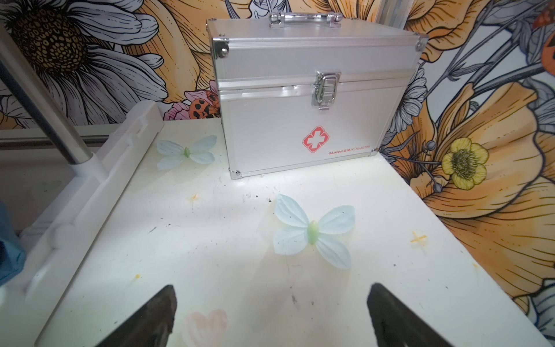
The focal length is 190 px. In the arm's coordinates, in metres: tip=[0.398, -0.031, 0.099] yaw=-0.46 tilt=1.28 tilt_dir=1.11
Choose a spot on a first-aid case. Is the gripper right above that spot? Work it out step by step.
First-aid case: pixel (300, 98)
Going straight down, the gripper lands at: (271, 337)
Gap right in the image: about 0.032 m
Gap up in the image: about 0.202 m
Image right, in the arm's axes = (cos(yaw), sin(yaw)) = (cos(-0.46), sin(-0.46)) = (0.896, -0.444)
Image up, in the arm's axes = (-sin(yaw), cos(yaw)) = (0.444, 0.896)
Move = gap right * image right + gap up * image up = 0.032 * (0.896, -0.444) + 0.202 * (0.444, 0.896) = (0.118, 0.167) m
Goal = tip + move = (0.398, -0.031) + (0.118, 0.167) = (0.516, 0.136) m
Length of the move = sqrt(0.118^2 + 0.167^2) = 0.204 m
Lined up (within 0.02 m)? 0.204 >= 0.02, so no
